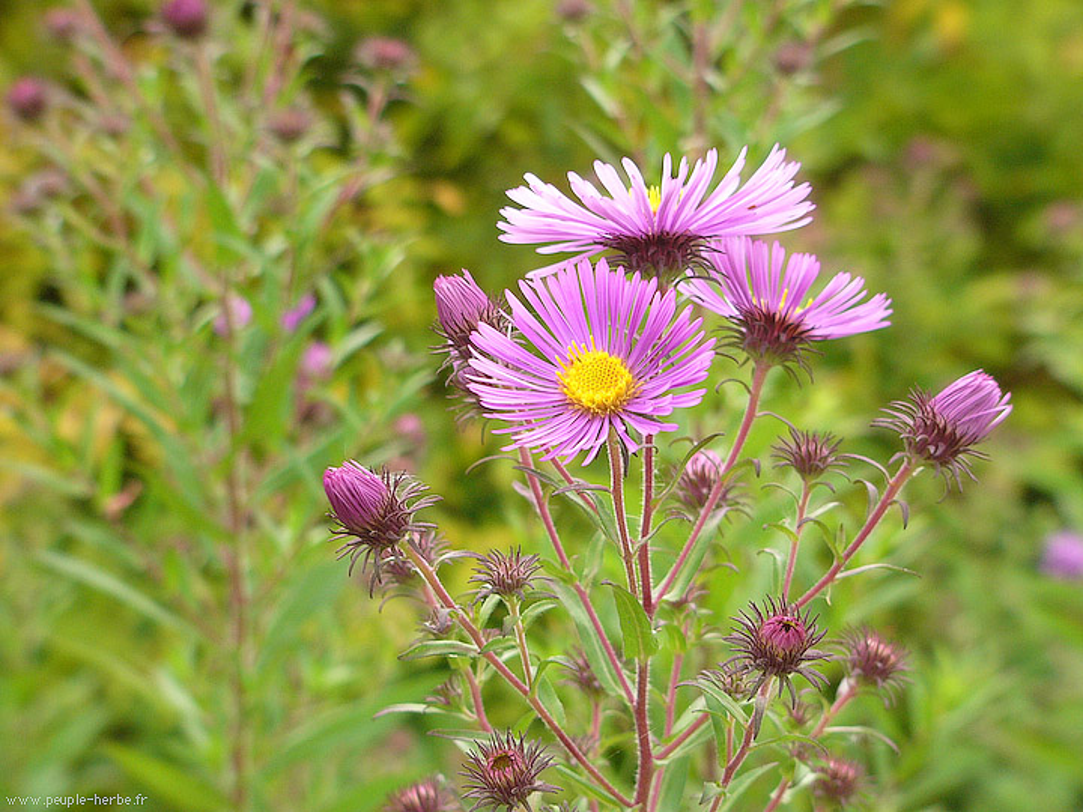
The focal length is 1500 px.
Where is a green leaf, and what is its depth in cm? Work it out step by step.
Position in the image: (112, 588)
Edges: (39, 552), (194, 630)
Size in pixels = sqrt((194 - 39)^2 + (630 - 552)^2) = 174 px
Physical size: about 4.7 cm
Depth = focal length * physical size / size in pixels = 1500 * 4.7 / 174 = 40.5 cm
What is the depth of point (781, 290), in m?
0.228
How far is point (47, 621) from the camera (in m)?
0.485
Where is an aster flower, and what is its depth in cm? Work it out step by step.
Position in the image: (658, 212)
Edges: (498, 224), (805, 197)
Size in pixels = sqrt((805 - 498)^2 + (224 - 197)^2) = 308 px
Physical size: about 4.4 cm
Depth = focal length * physical size / size in pixels = 1500 * 4.4 / 308 = 21.4 cm
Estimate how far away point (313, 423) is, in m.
0.446
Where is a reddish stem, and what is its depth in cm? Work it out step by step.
Position in the image: (862, 533)
Edges: (799, 608), (910, 466)
Size in pixels = sqrt((910 - 799)^2 + (608 - 466)^2) = 180 px
Physical size: about 2.7 cm
Depth = focal length * physical size / size in pixels = 1500 * 2.7 / 180 = 22.5 cm
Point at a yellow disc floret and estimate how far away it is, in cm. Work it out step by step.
Position in the image: (596, 381)
Edges: (561, 364), (630, 397)
Size in pixels = sqrt((630 - 561)^2 + (397 - 364)^2) = 76 px
Physical size: about 1.1 cm
Depth = focal length * physical size / size in pixels = 1500 * 1.1 / 76 = 21.7 cm
